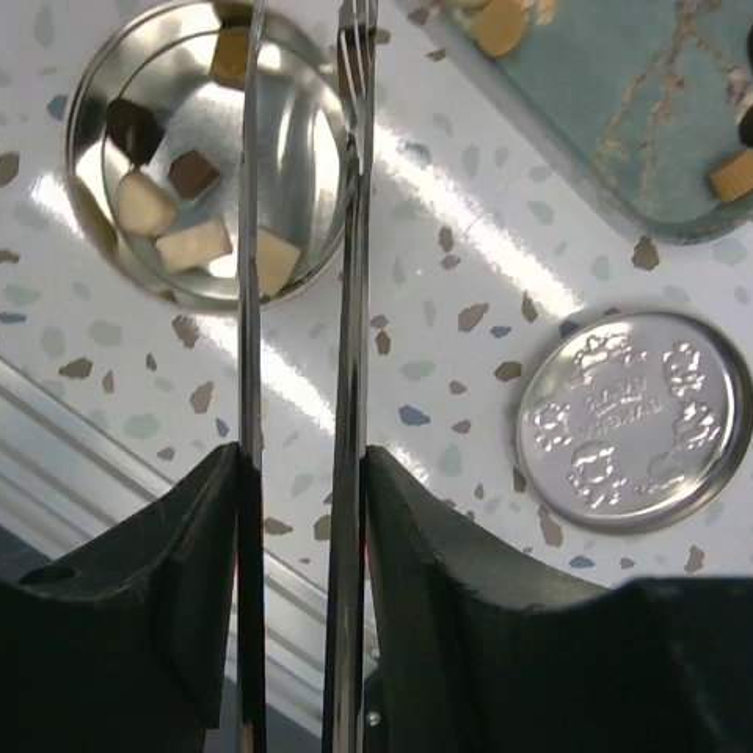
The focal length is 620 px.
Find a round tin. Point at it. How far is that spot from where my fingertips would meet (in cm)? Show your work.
Where the fingertips would meet: pixel (301, 460), depth ≈ 14.9 cm
Round tin: pixel (637, 414), depth ≈ 36.3 cm
Forward = object depth − fingertip depth = 36.3 − 14.9 = 21.4 cm
Right of the fingertips ≈ 19.7 cm
Down from the fingertips ≈ -0.1 cm
Distance = √(forward² + right² + down²) = √(21.4² + 19.7² + (-0.1)²) = 29.1 cm
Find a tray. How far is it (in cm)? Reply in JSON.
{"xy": [642, 85], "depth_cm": 31.2}
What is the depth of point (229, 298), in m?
0.34
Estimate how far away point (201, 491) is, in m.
0.11
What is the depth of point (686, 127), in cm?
31.8
